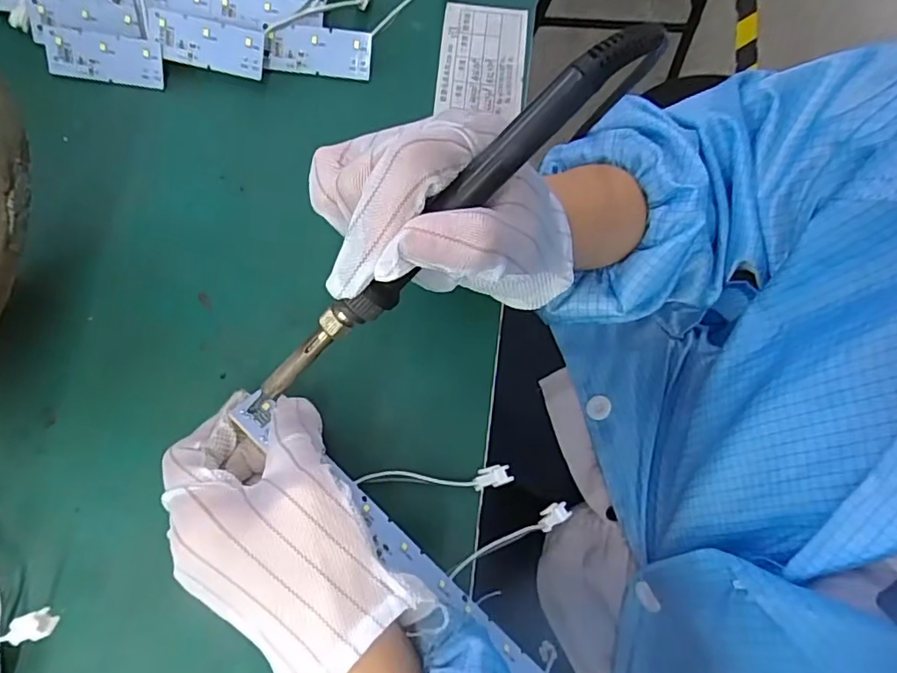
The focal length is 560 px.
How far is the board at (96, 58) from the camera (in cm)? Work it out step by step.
Opposite edges: (45, 50), (162, 66)
Physical size across the line of sight ~ 6.7 cm
Apparent size = sqrt((162 - 45)**2 + (66 - 50)**2) = 118 px
Depth = focal length * physical size / apparent size = 560 * 6.7 / 118 = 31.8 cm
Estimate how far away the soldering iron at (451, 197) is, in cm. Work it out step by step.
Opposite edges: (260, 387), (659, 24)
Physical size across the line of sight ~ 20.1 cm
Apparent size = sqrt((659 - 260)**2 + (387 - 24)**2) = 539 px
Depth = focal length * physical size / apparent size = 560 * 20.1 / 539 = 20.9 cm
